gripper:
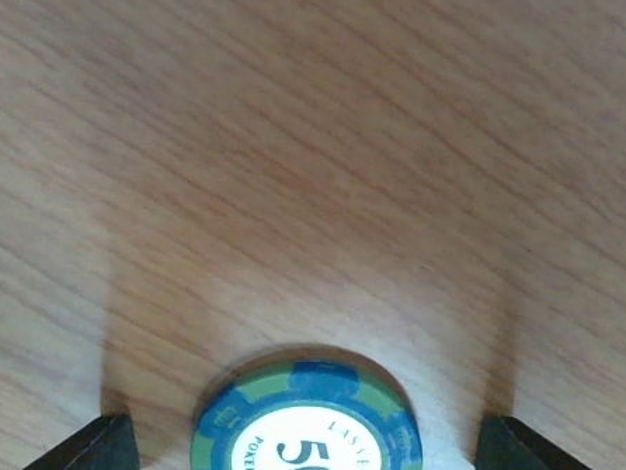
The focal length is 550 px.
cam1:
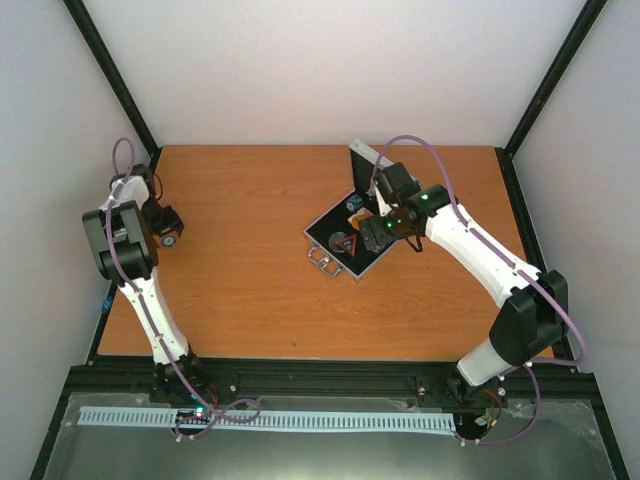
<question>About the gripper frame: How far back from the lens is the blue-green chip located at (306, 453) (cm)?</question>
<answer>About 9 cm.</answer>
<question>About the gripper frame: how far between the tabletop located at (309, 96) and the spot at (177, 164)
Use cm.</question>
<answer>About 2 cm.</answer>
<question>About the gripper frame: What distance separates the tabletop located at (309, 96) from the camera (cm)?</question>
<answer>About 7 cm.</answer>
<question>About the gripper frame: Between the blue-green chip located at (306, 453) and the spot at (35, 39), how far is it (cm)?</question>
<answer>About 7 cm.</answer>
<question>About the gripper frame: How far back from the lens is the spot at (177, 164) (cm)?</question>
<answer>About 8 cm.</answer>
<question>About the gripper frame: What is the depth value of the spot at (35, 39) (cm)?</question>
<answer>About 7 cm.</answer>
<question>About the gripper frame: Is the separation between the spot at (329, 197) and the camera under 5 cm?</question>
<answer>No.</answer>
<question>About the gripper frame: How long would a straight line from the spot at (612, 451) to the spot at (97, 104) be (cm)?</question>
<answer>About 10 cm.</answer>
